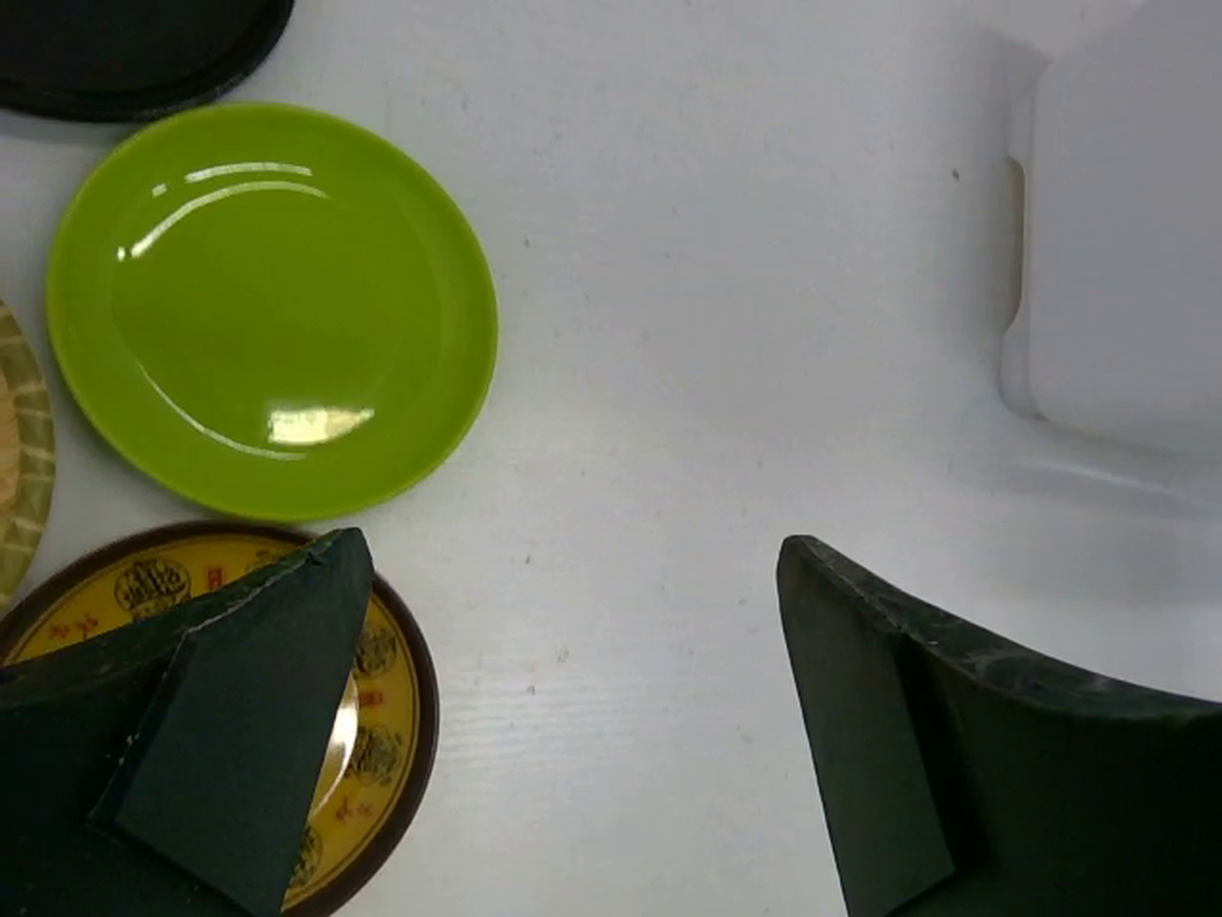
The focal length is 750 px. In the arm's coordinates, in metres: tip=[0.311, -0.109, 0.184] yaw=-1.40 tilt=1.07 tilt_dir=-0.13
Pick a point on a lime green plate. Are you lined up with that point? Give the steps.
Lime green plate: pixel (273, 300)
Going straight down, the gripper lands at: (385, 547)
Offset right in the picture ≈ -0.046 m
Offset up in the picture ≈ 0.091 m
Picture right, in the arm's axes = (cos(yaw), sin(yaw)) = (cos(-1.40), sin(-1.40)) = (0.170, -0.985)
Picture up, in the arm's axes = (-sin(yaw), cos(yaw)) = (0.985, 0.170)
Move = offset right · picture right + offset up · picture up = -0.046 · (0.170, -0.985) + 0.091 · (0.985, 0.170) = (0.082, 0.061) m
New position = tip + move = (0.311, -0.109) + (0.082, 0.061) = (0.393, -0.048) m
Distance to move = √(0.082² + 0.061²) = 0.102 m
Lined up (within 0.02 m)? 0.102 ≥ 0.02, so no
